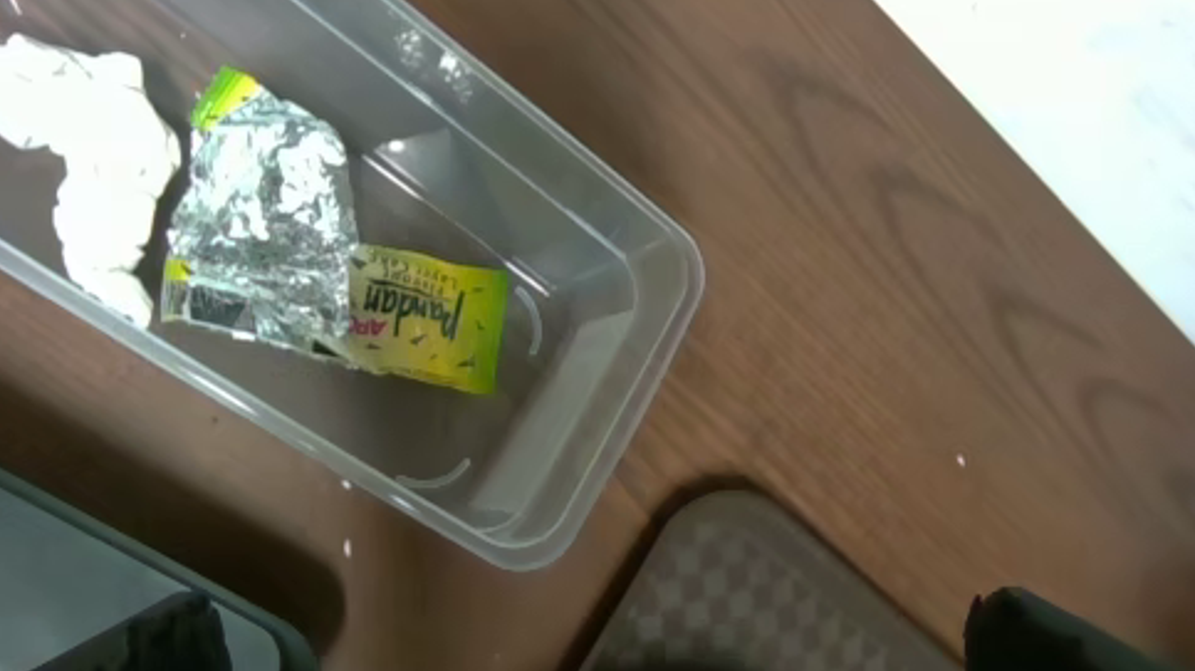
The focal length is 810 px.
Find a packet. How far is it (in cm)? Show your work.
Pixel: (426, 323)
Edges: (349, 304), (499, 334)
Size in the image = sqrt((499 - 349)^2 + (334 - 304)^2) = 153 px
Actual size ≈ 6.4 cm
Distance = focal length * actual size / size in the image = 810 * 6.4 / 153 = 33.9 cm
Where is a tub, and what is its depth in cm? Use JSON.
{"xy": [624, 253], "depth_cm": 30.6}
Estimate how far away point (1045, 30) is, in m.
0.454
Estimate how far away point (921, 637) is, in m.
0.422
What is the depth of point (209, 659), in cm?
9.3
